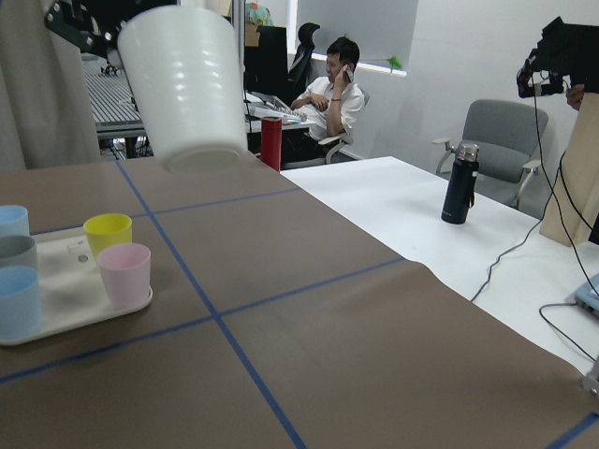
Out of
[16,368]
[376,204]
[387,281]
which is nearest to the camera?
[16,368]

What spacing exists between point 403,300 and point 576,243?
0.743 m

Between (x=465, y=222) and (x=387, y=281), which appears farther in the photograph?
(x=465, y=222)

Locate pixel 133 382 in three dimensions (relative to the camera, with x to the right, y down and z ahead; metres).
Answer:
(-0.210, 0.200, 0.544)

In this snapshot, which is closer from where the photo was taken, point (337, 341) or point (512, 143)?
point (337, 341)

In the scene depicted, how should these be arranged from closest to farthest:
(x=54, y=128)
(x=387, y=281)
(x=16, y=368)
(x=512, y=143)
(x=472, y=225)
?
1. (x=16, y=368)
2. (x=387, y=281)
3. (x=472, y=225)
4. (x=54, y=128)
5. (x=512, y=143)

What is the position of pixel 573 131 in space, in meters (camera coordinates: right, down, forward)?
(0.706, -0.238, 1.118)

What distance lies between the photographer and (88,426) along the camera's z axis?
0.484 m

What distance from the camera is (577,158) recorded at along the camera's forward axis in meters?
1.125

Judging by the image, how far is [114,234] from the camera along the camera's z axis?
0.718 meters

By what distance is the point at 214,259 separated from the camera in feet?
2.675

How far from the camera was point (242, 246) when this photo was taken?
869mm

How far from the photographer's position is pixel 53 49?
1.537 meters

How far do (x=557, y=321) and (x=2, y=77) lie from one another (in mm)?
1816

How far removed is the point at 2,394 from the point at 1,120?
4.400 feet

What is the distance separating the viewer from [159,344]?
1.989 feet

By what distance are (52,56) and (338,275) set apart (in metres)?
1.406

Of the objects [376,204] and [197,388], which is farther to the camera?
[376,204]

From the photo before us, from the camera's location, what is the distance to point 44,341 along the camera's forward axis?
0.598 m

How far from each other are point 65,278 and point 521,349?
741mm

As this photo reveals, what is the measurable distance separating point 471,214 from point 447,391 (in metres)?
0.882

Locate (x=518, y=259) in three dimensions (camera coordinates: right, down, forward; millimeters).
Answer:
(558, 93, 1105)

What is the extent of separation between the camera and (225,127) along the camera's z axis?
0.295m
